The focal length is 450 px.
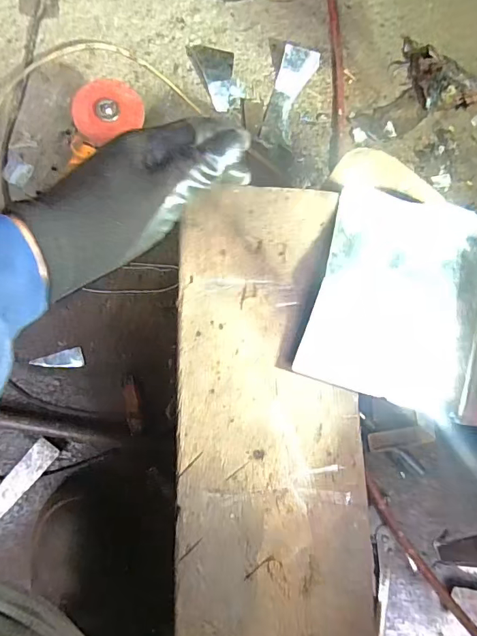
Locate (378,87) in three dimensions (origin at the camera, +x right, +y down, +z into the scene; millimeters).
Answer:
(225, -370, 716)

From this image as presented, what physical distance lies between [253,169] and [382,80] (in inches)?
10.46

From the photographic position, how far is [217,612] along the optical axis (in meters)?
0.34

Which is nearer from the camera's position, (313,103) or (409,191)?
(409,191)

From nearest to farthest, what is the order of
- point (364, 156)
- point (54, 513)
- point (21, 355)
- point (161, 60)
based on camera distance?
point (364, 156) → point (54, 513) → point (21, 355) → point (161, 60)

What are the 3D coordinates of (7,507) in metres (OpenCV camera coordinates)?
(-0.302, 0.248, 0.584)

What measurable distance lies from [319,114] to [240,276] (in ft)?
1.52

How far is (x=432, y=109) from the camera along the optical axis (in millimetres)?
702

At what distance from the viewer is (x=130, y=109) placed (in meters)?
0.57

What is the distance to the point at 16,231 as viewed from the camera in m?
0.25

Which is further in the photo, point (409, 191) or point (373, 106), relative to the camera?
point (373, 106)

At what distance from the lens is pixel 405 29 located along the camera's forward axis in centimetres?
73.3

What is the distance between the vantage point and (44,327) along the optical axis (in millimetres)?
608

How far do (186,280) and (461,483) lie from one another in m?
0.57

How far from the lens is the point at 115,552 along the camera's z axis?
0.56m

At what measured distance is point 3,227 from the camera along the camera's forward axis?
9.67 inches

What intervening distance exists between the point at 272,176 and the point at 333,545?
0.52 m

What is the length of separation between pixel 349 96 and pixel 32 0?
19.56 inches

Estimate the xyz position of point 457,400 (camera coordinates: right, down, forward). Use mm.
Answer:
(184, 70, 375)

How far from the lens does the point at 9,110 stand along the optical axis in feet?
2.08

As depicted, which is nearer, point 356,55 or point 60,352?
point 60,352

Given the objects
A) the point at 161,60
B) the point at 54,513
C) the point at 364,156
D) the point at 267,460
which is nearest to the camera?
the point at 267,460

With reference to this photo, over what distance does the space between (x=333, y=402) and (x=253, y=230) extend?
0.16 metres
